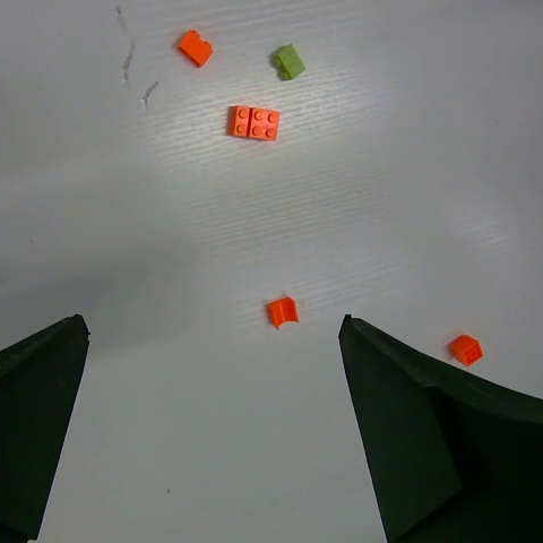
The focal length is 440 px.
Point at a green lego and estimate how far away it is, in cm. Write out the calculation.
Location: (289, 62)
Opposite edges: (280, 49), (295, 76)
Size in pixels = √((295 - 280)² + (76 - 49)²) = 31 px
Physical size ≈ 1.6 cm
Depth = focal length · physical size / size in pixels = 440 · 1.6 / 31 = 22.7 cm
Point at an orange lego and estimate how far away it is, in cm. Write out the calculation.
Location: (467, 351)
Opposite edges: (456, 339), (477, 360)
Size in pixels = √((477 - 456)² + (360 - 339)²) = 30 px
Physical size ≈ 2.2 cm
Depth = focal length · physical size / size in pixels = 440 · 2.2 / 30 = 32.3 cm
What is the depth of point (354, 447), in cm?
34.6
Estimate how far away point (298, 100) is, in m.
0.255
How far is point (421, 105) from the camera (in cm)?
27.7
